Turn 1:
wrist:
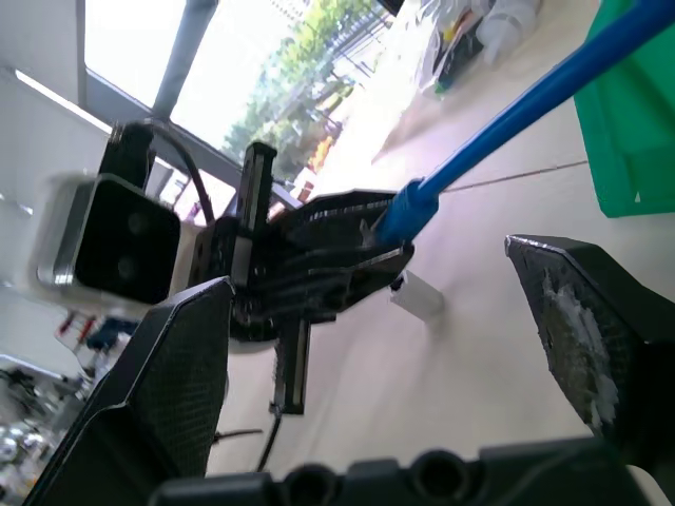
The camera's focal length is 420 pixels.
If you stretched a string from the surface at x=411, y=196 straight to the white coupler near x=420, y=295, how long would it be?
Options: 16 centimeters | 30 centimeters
16 centimeters

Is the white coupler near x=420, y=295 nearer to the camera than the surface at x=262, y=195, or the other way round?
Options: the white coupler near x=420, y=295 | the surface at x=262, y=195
the surface at x=262, y=195

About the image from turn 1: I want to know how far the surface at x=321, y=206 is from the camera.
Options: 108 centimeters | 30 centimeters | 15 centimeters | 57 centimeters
15 centimeters

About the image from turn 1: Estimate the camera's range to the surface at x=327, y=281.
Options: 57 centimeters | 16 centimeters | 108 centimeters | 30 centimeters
16 centimeters

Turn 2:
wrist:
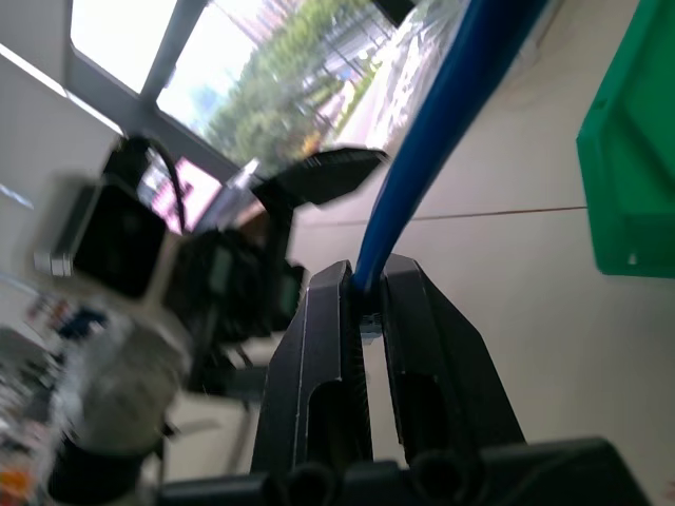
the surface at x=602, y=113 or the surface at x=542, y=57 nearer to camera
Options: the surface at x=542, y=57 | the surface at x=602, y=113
the surface at x=602, y=113

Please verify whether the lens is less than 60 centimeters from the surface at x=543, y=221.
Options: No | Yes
Yes

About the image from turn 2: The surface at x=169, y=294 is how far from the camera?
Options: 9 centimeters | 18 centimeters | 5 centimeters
18 centimeters

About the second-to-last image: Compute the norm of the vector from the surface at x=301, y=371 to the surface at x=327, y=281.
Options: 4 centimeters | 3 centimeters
4 centimeters

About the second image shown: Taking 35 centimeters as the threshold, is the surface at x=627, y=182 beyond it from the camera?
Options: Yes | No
No

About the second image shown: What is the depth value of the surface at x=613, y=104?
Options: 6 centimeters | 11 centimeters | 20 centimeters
20 centimeters

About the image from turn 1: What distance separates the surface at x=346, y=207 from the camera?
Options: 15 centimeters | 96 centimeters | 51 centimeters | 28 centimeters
15 centimeters

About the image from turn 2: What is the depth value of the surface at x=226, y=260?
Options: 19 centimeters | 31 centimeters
19 centimeters

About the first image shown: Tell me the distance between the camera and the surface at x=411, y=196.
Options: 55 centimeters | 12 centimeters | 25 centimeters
12 centimeters

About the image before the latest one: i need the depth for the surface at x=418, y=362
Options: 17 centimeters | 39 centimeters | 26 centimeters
26 centimeters

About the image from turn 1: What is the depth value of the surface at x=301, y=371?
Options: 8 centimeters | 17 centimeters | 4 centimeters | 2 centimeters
17 centimeters

